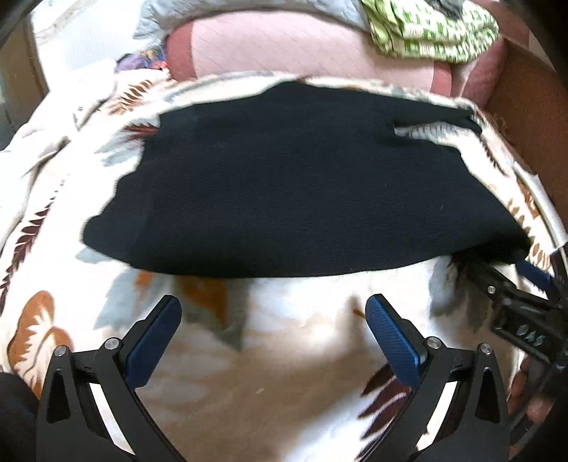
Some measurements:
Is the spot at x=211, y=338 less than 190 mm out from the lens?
Yep
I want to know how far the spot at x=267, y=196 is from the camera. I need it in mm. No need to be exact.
The spot at x=267, y=196 sits 134 mm from the camera.
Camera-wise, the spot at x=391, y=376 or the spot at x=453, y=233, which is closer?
When the spot at x=391, y=376 and the spot at x=453, y=233 are compared by distance to the camera, the closer is the spot at x=391, y=376.
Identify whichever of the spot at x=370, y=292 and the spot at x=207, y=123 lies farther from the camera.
Comparing the spot at x=207, y=123 and the spot at x=370, y=292, the more distant object is the spot at x=207, y=123.
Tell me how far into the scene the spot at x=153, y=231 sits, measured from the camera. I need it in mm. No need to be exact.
The spot at x=153, y=231 sits 123 mm from the camera.
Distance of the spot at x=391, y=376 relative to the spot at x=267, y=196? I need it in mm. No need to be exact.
From the spot at x=267, y=196 to the spot at x=391, y=376 it is 133 mm.
